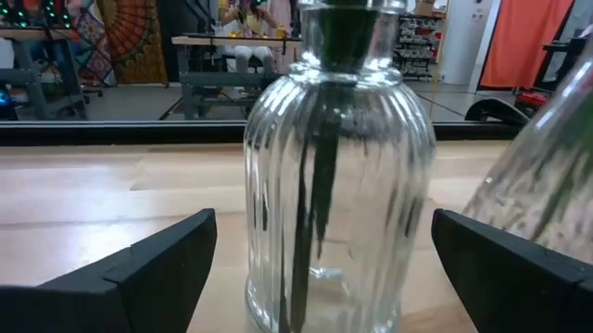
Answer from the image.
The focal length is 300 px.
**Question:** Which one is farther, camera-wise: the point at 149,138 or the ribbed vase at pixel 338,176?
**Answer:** The point at 149,138 is further away.

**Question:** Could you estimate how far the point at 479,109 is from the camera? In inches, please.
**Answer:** Looks like 16.5 in.

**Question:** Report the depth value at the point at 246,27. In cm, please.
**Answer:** The point at 246,27 sits about 283.5 cm away.

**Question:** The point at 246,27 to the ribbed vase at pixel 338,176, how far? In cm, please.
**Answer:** About 311.2 cm apart.

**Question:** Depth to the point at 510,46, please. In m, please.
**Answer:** It's 4.328 m away.

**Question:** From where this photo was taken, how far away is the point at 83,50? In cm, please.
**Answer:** Depth: 348.9 cm.

